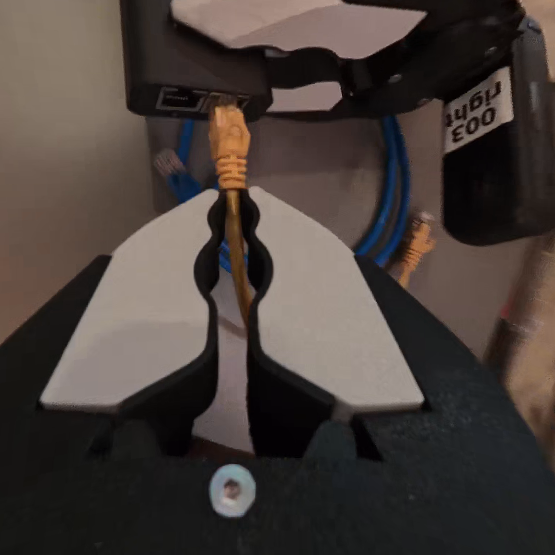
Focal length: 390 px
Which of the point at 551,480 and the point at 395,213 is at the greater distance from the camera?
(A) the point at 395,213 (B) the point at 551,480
(A) the point at 395,213
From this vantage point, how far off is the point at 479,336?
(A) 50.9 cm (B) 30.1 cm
(B) 30.1 cm
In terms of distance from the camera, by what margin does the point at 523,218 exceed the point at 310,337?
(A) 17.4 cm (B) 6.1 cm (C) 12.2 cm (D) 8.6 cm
(D) 8.6 cm
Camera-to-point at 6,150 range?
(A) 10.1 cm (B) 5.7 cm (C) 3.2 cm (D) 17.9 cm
(D) 17.9 cm
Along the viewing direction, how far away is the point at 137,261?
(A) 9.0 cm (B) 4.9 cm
(A) 9.0 cm
